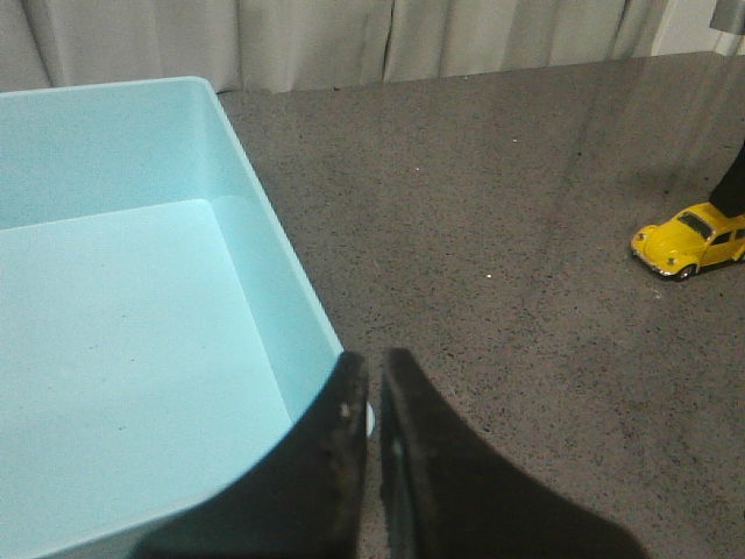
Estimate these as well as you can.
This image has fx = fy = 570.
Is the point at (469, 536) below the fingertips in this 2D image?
Yes.
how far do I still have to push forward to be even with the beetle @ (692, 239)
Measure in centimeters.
31.9 centimeters.
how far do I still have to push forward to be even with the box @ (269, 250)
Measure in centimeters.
18.5 centimeters.
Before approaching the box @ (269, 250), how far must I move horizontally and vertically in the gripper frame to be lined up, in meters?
Left: 0.051 meters, down: 0.031 meters.
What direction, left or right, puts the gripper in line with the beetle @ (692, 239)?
Right.
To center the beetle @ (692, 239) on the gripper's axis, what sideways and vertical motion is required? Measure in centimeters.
Right: 24.9 centimeters, down: 7.1 centimeters.
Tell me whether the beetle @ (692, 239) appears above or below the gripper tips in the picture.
Above.
